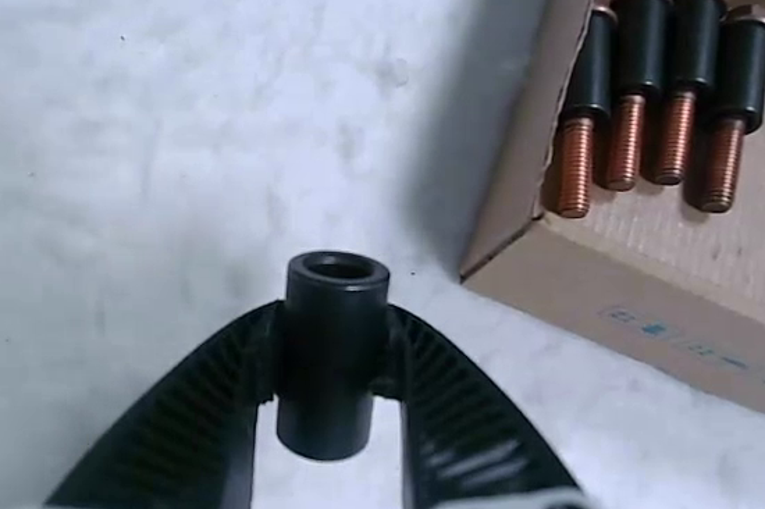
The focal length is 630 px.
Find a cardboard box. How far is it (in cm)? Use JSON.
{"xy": [565, 271], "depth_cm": 15.4}
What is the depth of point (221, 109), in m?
0.201
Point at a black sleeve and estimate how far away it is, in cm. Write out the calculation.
Pixel: (331, 360)
Edge pixels: (280, 354), (384, 358)
Size in pixels = √((384 - 280)² + (358 - 354)²) = 104 px
Actual size ≈ 2.1 cm
Depth = focal length × actual size / size in pixels = 630 × 2.1 / 104 = 12.7 cm
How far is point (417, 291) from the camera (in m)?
0.186
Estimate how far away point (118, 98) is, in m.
0.198
